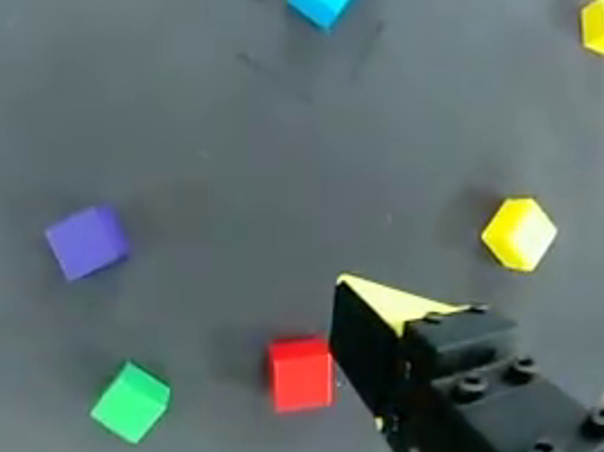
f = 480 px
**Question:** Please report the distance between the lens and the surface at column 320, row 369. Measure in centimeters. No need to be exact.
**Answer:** 25

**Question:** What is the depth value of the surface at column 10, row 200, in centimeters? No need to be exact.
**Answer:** 24

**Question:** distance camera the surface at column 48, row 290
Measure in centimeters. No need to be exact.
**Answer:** 25

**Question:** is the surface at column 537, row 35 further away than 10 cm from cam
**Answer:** Yes.

